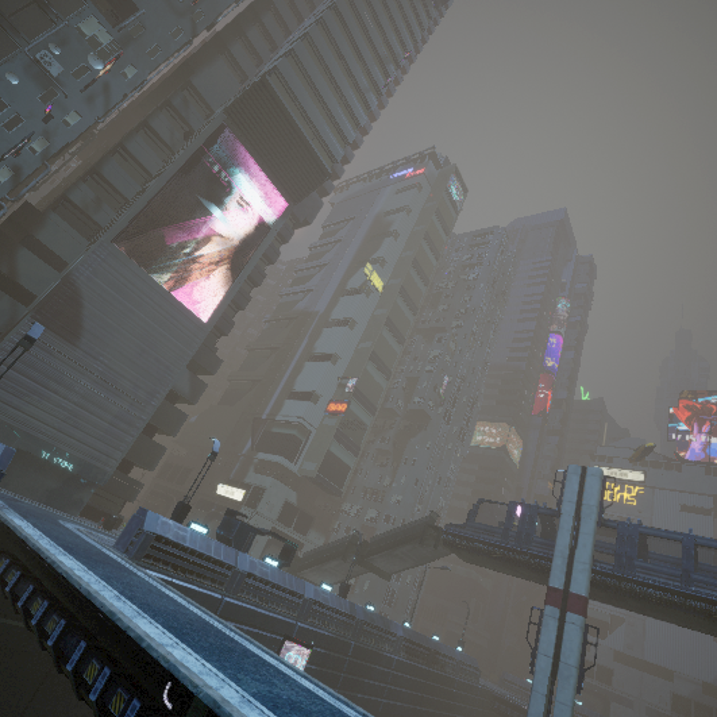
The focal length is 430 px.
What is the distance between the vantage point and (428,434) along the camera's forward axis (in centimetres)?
6583

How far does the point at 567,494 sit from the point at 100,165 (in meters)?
39.2

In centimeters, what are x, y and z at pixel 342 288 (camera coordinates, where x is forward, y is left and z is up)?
(6572, 238, 1057)

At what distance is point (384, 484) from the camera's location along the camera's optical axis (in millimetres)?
67220

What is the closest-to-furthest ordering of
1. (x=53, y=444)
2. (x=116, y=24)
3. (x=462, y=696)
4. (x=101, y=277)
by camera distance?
(x=53, y=444), (x=101, y=277), (x=116, y=24), (x=462, y=696)

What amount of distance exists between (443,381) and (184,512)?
51161mm

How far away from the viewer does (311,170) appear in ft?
129

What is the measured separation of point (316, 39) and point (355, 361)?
34.4m

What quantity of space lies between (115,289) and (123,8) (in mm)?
21347

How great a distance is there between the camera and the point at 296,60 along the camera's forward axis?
3762 centimetres

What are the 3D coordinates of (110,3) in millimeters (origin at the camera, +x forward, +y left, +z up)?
(31979, 17766, 25416)

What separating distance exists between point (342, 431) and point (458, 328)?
111ft

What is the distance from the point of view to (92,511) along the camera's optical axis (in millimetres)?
29852

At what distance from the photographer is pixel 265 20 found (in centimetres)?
4256

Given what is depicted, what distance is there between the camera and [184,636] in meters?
9.18

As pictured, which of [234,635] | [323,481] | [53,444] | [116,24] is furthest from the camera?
[323,481]

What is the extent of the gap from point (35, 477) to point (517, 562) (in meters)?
30.5

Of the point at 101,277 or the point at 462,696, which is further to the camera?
the point at 462,696

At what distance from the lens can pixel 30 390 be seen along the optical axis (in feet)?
82.4

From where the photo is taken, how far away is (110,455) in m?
28.1

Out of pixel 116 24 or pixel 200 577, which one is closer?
pixel 200 577

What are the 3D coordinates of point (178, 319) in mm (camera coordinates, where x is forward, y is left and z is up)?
(31926, 13084, 2831)

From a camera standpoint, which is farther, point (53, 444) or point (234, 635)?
point (53, 444)
